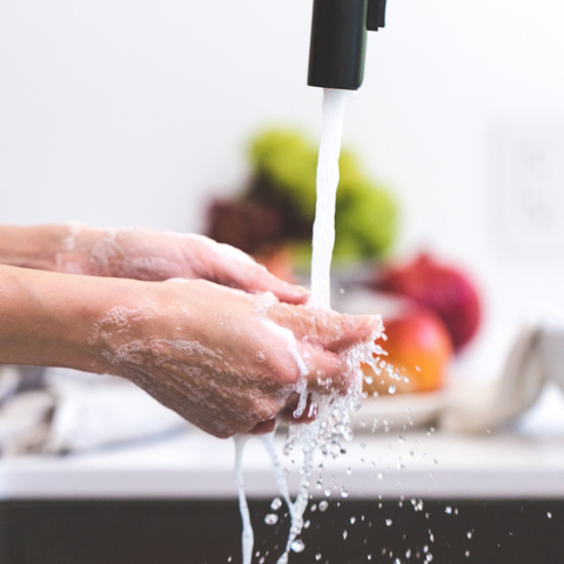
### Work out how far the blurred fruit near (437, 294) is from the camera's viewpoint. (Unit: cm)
around 91.4 cm

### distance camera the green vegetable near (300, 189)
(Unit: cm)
around 98.3 cm

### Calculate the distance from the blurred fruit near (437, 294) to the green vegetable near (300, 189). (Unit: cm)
around 17.0 cm

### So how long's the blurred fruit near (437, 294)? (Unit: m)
around 0.092 m

